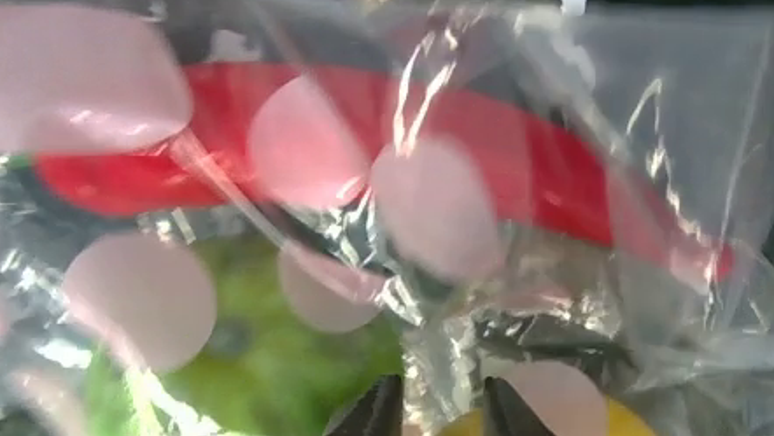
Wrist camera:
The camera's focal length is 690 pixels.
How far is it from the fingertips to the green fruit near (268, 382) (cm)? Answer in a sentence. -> From the fingertips, the distance to the green fruit near (268, 382) comes to 4.0 centimeters.
